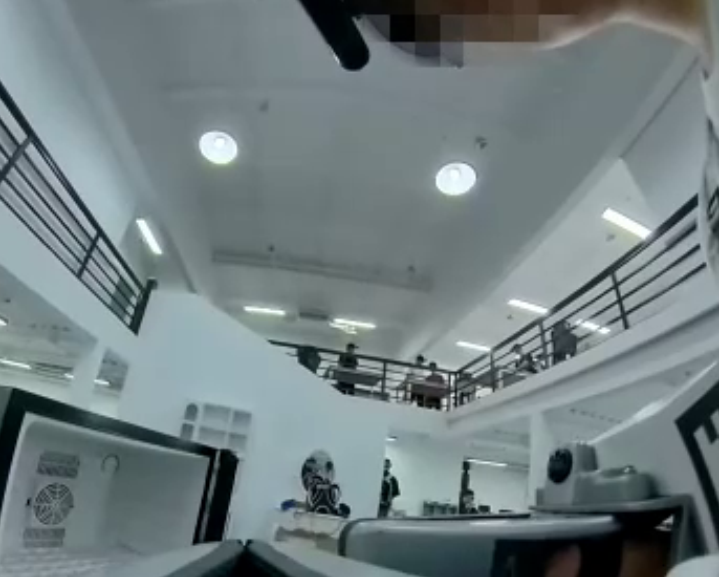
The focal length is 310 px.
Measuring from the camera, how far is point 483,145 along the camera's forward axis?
4.204 metres

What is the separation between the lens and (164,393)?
325.7 centimetres

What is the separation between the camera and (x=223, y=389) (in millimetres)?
3555

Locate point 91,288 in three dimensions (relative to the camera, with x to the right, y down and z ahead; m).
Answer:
(-2.994, -0.199, 2.829)

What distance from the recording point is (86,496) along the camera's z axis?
1.151 ft

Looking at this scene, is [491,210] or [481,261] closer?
[491,210]

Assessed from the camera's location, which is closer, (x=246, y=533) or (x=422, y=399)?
(x=246, y=533)

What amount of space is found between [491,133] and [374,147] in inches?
56.62

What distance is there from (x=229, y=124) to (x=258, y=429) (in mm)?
3881

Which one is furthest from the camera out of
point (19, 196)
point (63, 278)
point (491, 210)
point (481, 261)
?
point (481, 261)

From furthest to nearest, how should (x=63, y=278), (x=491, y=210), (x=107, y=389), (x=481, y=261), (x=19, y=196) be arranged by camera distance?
(x=481, y=261) > (x=491, y=210) > (x=107, y=389) > (x=63, y=278) > (x=19, y=196)

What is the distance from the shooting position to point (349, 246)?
5.598 m

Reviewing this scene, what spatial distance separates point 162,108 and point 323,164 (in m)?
2.194

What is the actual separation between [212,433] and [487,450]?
505.0 centimetres

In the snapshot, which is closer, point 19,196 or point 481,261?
point 19,196

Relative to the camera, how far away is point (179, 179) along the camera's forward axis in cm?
428.0

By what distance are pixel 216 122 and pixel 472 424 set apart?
5.649 m

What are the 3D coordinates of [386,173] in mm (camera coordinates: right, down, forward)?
(404, -1551, 4560)

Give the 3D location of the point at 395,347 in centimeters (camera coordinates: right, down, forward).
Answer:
(78.7, 122.5, 698.8)

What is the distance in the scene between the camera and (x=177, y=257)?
190.18 inches

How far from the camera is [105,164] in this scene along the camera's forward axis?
10.417ft

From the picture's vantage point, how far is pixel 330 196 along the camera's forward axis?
4848 mm

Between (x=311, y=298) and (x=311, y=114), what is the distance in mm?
3605
